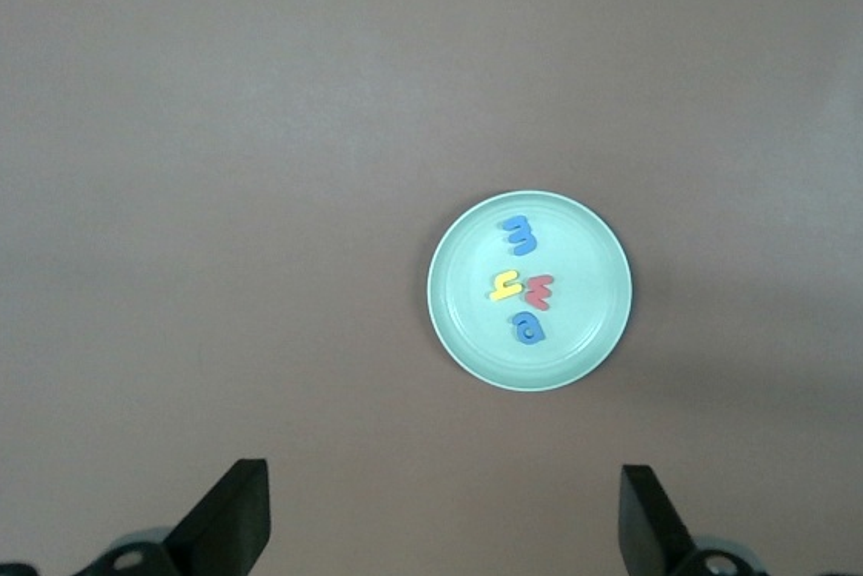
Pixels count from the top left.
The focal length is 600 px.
**Project the fingertip-to-green plate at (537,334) vector onto the approach axis: how long is it in inches? Round it. Reply in plain English.**
Roughly 17 inches.

**Does the end effector have to travel left to line up with the green plate? Yes or no?**
no

